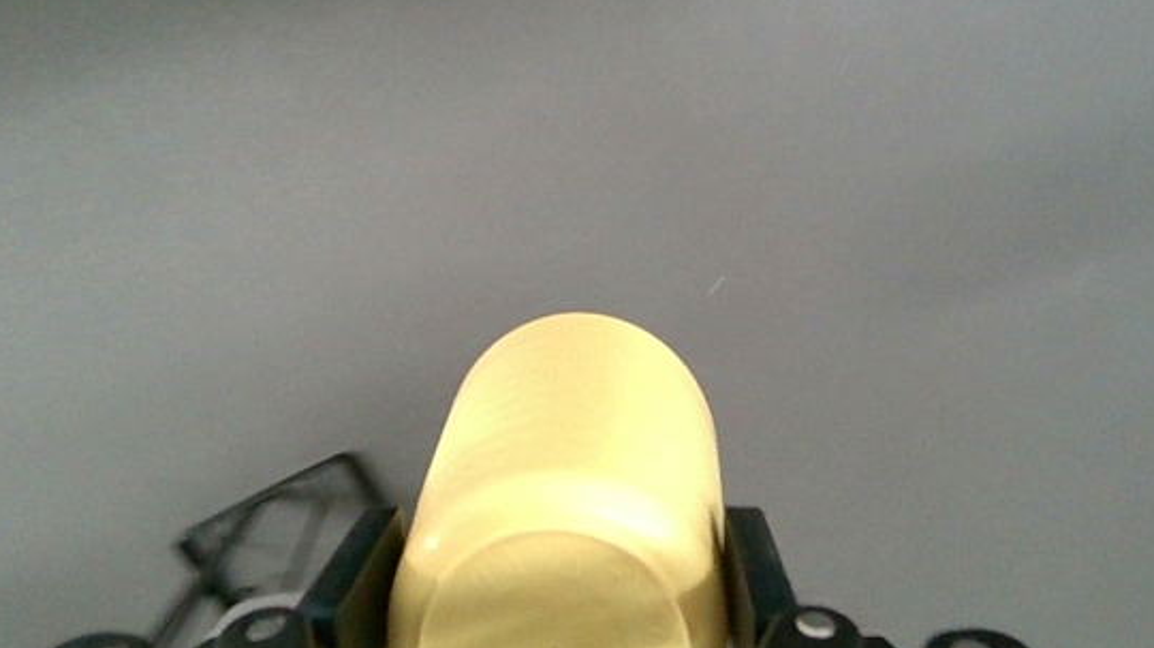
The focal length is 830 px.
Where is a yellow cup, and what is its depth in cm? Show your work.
Position in the image: (558, 614)
Opposite edges: (407, 545), (719, 545)
Size in the image = 719 − 407 = 312 px
Physical size ≈ 5.2 cm
Distance from the camera = focal length × physical size ÷ size in the image = 830 × 5.2 ÷ 312 = 13.8 cm
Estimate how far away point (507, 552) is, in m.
0.130
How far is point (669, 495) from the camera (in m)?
0.138
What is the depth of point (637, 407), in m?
0.160
